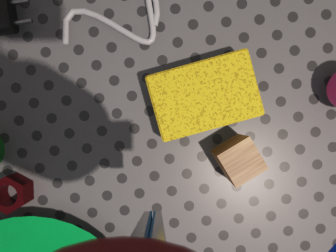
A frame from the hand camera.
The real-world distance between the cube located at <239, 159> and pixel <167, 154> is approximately 0.071 m.
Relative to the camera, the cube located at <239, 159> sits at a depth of 0.197 m.
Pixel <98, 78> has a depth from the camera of 0.228 m.
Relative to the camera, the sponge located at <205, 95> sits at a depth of 0.202 m.
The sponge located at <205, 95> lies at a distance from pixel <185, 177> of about 0.086 m.
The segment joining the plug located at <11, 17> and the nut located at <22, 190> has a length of 0.164 m.
